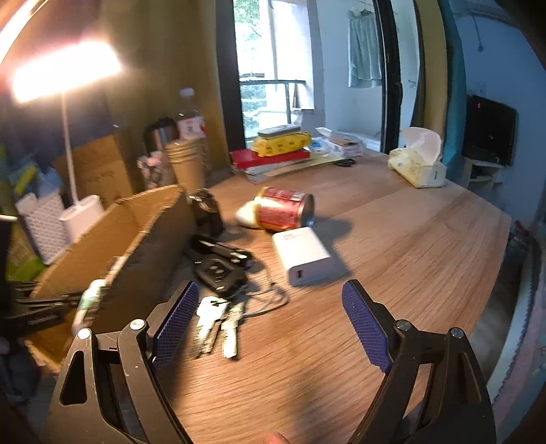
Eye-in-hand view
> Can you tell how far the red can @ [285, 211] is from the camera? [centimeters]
24.0
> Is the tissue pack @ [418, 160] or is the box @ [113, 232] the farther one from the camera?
tissue pack
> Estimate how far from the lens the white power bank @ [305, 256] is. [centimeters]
19.7
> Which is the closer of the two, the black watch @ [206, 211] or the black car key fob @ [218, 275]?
black car key fob
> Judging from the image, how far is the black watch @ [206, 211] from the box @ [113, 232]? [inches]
6.1
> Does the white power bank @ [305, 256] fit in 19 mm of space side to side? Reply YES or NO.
NO
